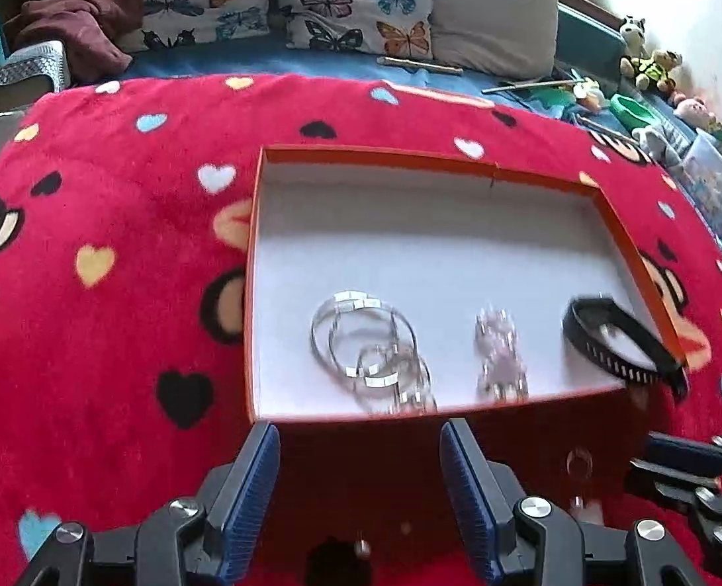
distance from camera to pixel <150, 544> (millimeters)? around 60 mm
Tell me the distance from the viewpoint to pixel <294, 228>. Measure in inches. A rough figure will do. around 10 in
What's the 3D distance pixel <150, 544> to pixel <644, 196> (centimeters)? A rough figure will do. around 56 cm
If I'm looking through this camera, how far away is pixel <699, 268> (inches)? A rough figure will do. around 14 in
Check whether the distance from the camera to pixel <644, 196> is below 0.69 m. yes
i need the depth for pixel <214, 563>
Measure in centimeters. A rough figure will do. around 6 cm
